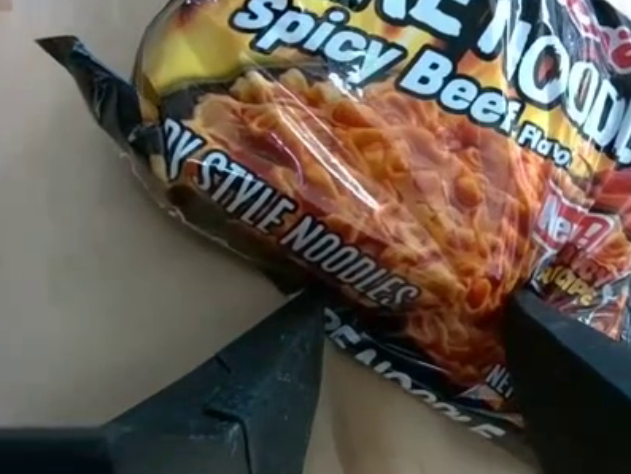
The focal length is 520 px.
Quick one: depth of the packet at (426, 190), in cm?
Its depth is about 8.7 centimetres.

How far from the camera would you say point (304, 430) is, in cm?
Roughly 9.0 centimetres from the viewpoint.

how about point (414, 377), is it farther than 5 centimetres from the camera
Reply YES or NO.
YES.

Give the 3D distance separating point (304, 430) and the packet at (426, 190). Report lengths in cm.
4.7 centimetres

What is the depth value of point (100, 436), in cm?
About 3.8 centimetres from the camera.

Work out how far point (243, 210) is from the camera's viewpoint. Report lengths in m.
0.085 metres, roughly.

